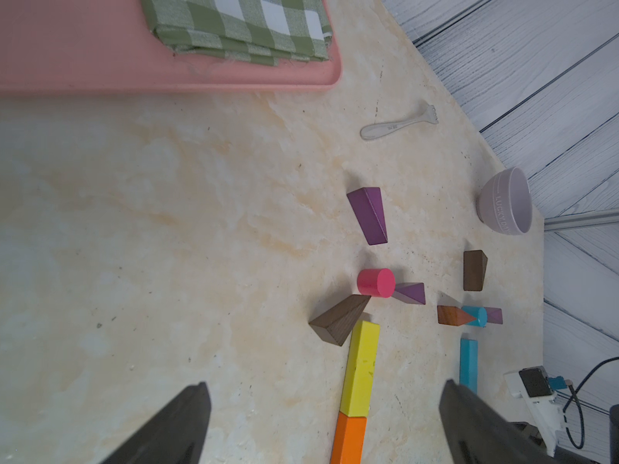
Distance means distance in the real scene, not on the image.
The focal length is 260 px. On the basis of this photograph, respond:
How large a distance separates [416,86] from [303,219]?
0.300m

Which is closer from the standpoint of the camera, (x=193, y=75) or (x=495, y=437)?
(x=495, y=437)

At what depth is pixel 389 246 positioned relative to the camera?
1.083ft

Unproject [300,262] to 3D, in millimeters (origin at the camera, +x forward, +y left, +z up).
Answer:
(252, 8, -29)

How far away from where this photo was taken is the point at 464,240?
17.58 inches

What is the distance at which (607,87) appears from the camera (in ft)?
1.443

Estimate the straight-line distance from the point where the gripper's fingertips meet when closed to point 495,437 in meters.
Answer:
0.054

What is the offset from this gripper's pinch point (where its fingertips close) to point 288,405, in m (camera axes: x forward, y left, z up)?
(0.135, 0.022, -0.091)

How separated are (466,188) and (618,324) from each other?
54.9 cm

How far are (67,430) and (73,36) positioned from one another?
0.223 m

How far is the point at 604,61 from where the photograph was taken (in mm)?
410

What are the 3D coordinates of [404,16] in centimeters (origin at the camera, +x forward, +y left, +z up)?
(40.1, -14.4, 30.2)

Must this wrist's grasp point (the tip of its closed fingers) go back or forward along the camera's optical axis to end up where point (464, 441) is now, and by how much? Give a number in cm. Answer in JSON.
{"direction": "back", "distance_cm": 1.8}

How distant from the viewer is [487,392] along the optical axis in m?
0.437

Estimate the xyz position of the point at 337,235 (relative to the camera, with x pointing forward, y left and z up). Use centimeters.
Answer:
(28.3, -3.2, -0.4)

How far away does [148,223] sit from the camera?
7.35 inches

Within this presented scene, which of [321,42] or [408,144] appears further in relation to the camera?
[408,144]

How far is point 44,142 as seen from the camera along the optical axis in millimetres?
163

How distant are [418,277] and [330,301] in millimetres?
160

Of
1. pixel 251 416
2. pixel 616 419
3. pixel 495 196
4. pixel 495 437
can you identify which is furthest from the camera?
pixel 495 196

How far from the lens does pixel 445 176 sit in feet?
1.409

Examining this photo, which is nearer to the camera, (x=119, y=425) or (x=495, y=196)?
(x=119, y=425)

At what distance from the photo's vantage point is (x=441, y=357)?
1.202 feet

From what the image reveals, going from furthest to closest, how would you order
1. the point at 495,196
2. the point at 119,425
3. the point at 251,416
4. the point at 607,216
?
the point at 607,216
the point at 495,196
the point at 251,416
the point at 119,425

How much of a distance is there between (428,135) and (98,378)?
466 mm

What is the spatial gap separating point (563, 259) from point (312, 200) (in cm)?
82.0

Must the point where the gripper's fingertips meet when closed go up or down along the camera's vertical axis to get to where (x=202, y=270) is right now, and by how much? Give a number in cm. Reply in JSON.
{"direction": "up", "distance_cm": 2.7}
